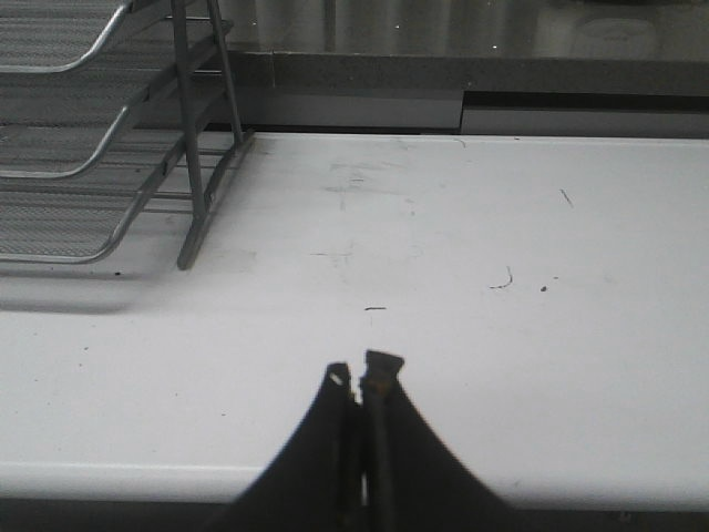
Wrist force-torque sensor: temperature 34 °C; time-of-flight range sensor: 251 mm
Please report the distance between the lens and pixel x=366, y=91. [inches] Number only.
25.7

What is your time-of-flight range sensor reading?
My time-of-flight range sensor reads 251 mm.

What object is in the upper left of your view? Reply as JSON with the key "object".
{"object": "tiered metal mesh rack"}

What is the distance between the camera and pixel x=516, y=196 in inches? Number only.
21.3

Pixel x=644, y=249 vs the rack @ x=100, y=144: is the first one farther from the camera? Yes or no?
yes

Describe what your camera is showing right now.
A dark gripper points over a white, scuffed tabletop with a tiered metal mesh rack standing on its left side and a dark surface behind it.

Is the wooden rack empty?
The rack looks empty, but it is made of metal mesh rather than wood.

